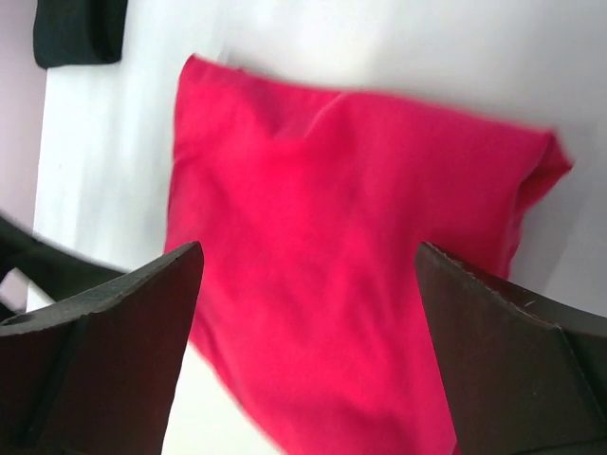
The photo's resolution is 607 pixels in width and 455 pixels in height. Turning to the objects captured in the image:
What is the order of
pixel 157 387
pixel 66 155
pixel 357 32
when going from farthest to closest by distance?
pixel 66 155, pixel 357 32, pixel 157 387

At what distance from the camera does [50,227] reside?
1.900 ft

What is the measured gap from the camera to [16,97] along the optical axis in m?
0.610

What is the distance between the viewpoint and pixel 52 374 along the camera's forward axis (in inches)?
2.64

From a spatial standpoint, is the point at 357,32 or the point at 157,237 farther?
the point at 157,237

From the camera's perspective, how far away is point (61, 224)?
1.805 feet

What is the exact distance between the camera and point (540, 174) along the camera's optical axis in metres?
0.154

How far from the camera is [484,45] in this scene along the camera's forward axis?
0.186 m

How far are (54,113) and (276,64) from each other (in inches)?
18.98

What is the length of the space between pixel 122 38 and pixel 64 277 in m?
0.295

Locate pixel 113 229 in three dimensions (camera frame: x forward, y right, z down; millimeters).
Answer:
(441, -238, 15)

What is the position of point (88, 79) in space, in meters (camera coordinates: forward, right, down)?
(0.491, -0.298, -0.185)

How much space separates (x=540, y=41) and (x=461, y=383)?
0.157 meters

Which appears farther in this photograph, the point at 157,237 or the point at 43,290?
the point at 157,237

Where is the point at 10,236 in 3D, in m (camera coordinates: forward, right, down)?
(0.264, -0.219, 0.015)

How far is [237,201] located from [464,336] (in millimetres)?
187

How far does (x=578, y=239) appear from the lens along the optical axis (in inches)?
6.12

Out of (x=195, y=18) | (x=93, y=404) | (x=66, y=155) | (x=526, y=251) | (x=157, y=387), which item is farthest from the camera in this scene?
(x=66, y=155)

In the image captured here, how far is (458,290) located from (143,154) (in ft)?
1.245

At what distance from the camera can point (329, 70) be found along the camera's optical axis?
0.816 ft

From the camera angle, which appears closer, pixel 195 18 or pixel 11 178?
pixel 195 18

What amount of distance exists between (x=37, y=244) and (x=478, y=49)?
32.3 centimetres

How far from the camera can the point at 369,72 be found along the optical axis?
0.752 ft
